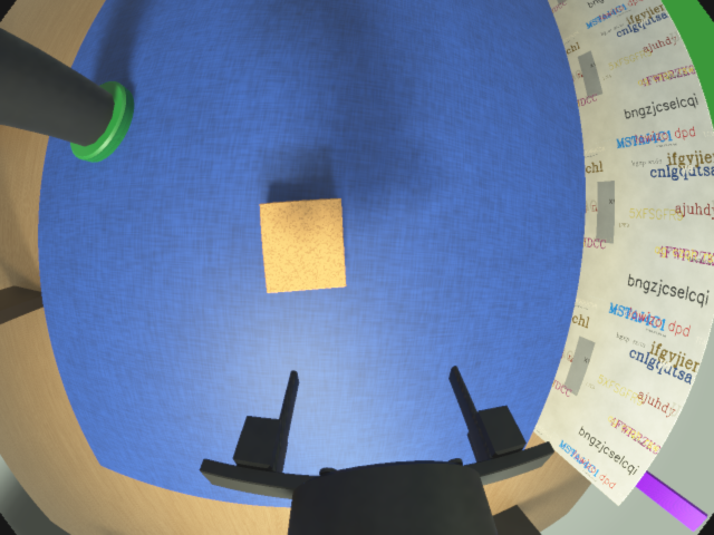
Along the viewing direction, how far away is the box at pixel (302, 244)? In centimeters, please. About 20.0cm
What is the distance between the camera and the point at (372, 167)? In centimeters, please. About 23.2cm
Camera distance of the point at (518, 164)? In centimeters, please. About 26.1cm
Could you estimate how far the point at (445, 340) is from the camera? In centimeters, please. About 27.2cm
I need the actual distance from the point at (277, 155) to the box at pixel (302, 244), not the on-screen one. In centimeters, please. About 8.8cm
So how far away from us is the point at (433, 314) in this picture? In centimeters, please. About 26.4cm
Range to the point at (277, 155)? In centimeters, please. About 21.6cm
